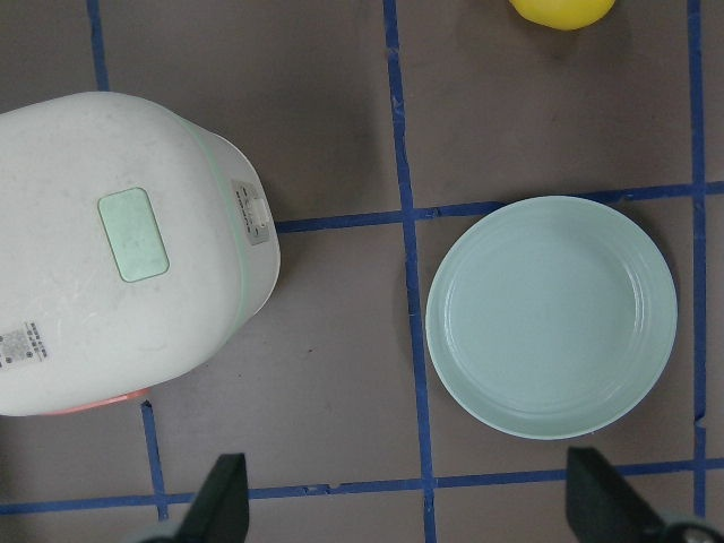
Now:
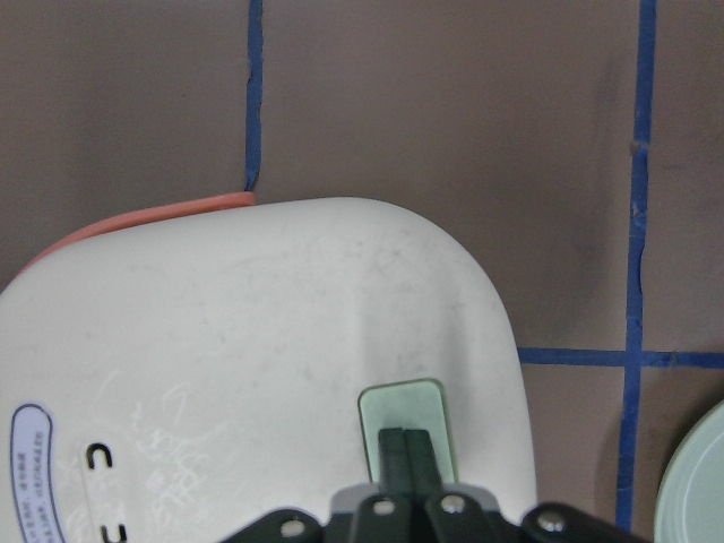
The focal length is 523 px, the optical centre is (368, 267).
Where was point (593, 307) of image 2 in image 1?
[373, 179]
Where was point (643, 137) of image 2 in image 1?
[393, 44]
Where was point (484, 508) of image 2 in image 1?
on the gripper
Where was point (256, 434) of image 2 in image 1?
[42, 233]
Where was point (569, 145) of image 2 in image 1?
[339, 57]
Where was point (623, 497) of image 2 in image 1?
[414, 320]
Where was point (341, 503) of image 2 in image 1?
on the gripper
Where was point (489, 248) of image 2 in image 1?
[290, 144]
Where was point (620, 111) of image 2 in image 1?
[373, 26]
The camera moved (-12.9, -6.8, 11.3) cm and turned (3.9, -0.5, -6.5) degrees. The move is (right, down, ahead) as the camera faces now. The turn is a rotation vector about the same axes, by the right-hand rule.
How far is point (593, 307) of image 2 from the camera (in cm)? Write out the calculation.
In image 1: (373, 179)
Lens distortion: small
With the camera's turn undone = (373, 179) rotated by (-3.9, 0.5, 6.5) degrees = (385, 217)
Parallax in x = 385 - 593 = -208 px
Pixels from centre = 385 - 368 = 17 px
Depth = (focal length * move right - pixels from centre * move ahead) / parallax = (523 * (-12.9) - 17 * 11.3) / (-208) = (-6746.7 - 192.1) / (-208) = -6938.8 / (-208) = 33.4 cm
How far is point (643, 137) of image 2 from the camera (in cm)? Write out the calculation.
In image 1: (393, 44)
Lens distortion: small
With the camera's turn undone = (393, 44) rotated by (-3.9, 0.5, 6.5) degrees = (419, 89)
Parallax in x = 419 - 643 = -224 px
Pixels from centre = 419 - 368 = 51 px
Depth = (focal length * move right - pixels from centre * move ahead) / parallax = (523 * (-12.9) - 51 * 11.3) / (-224) = (-6746.7 - 576.3) / (-224) = -7323 / (-224) = 32.7 cm
